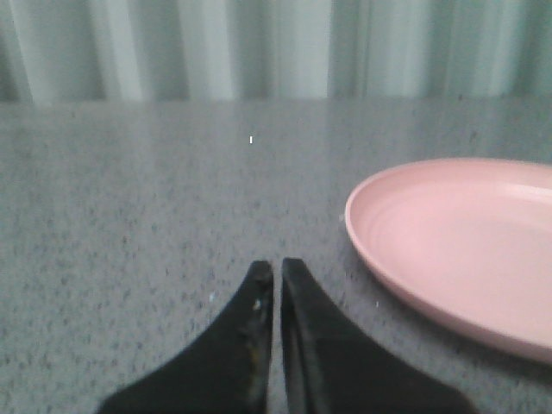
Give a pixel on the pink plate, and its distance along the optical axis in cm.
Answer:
(457, 241), 27.1 cm

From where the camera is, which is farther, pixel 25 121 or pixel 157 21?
pixel 157 21

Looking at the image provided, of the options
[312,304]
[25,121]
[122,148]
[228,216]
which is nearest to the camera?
[312,304]

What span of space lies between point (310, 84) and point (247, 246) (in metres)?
0.450

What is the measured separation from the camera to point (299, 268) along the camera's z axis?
0.112 m

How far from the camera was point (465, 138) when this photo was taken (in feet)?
1.550

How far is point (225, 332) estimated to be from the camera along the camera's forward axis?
0.079 metres

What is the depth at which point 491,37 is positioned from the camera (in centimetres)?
63.6

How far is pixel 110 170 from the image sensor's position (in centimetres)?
39.5

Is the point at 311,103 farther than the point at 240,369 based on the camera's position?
Yes

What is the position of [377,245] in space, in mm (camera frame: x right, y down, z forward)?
(62, 34, 262)

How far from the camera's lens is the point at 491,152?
16.97 inches

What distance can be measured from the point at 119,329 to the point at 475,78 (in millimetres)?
638

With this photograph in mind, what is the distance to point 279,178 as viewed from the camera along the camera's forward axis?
1.232 ft

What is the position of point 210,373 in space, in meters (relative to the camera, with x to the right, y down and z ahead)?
(-0.010, 0.028, 0.064)

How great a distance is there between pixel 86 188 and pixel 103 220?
0.066m

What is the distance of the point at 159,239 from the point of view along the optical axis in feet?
0.934

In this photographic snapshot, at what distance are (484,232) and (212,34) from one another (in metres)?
0.511
